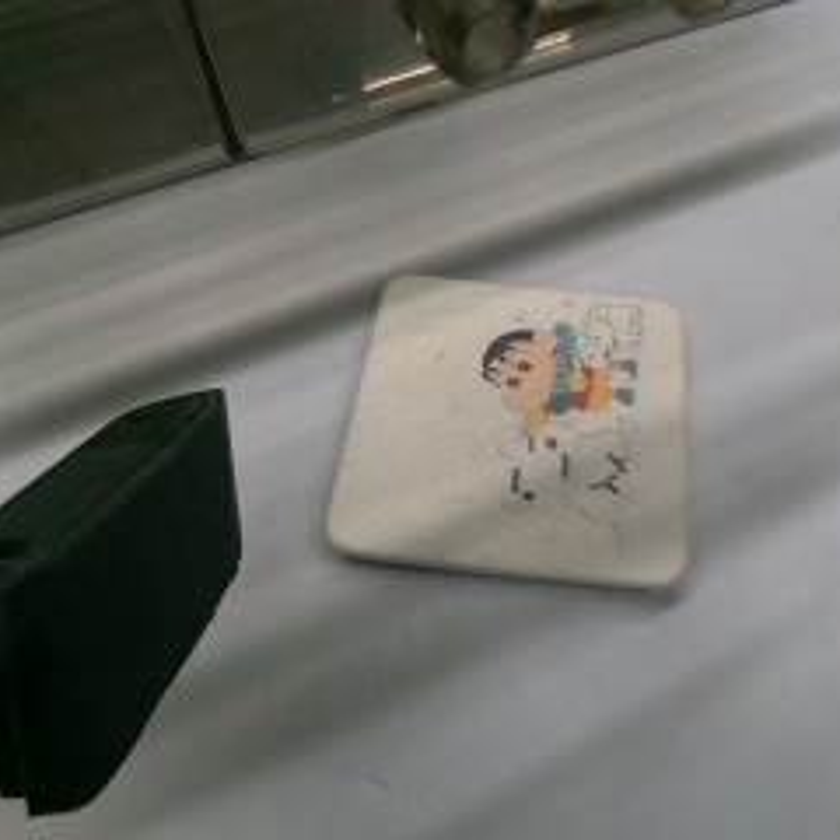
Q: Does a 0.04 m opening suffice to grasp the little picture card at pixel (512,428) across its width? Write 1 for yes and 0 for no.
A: 0
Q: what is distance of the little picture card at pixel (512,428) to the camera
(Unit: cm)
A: 13.4 cm
